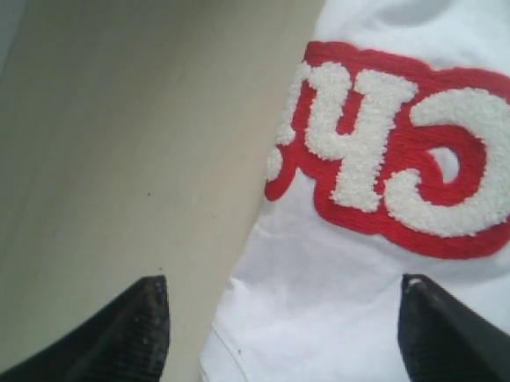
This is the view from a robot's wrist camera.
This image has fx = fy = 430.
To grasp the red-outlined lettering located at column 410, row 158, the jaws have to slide right.
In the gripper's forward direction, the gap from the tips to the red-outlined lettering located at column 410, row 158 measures 113 millimetres.
